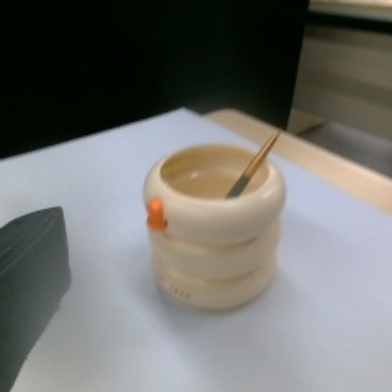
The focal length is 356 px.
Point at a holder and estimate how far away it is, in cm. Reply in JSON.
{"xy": [214, 226], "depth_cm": 21.9}
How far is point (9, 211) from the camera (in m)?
0.383
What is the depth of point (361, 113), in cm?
148.1
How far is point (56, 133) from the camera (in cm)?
84.6
